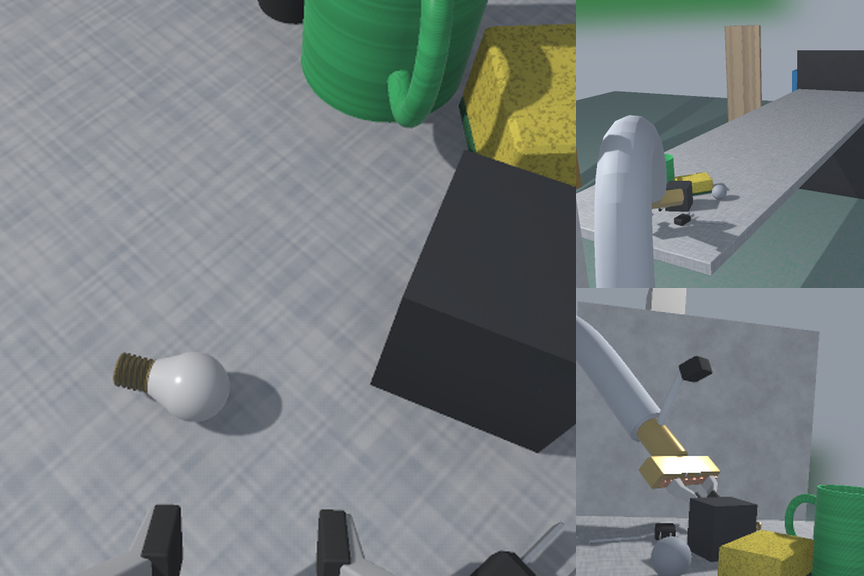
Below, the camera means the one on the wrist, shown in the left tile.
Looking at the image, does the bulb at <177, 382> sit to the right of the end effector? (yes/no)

no

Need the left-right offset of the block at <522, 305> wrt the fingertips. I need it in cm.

7.2 centimeters right

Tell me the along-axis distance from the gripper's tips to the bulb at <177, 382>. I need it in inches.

roughly 1.9 inches

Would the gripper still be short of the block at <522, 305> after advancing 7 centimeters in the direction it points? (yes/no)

no

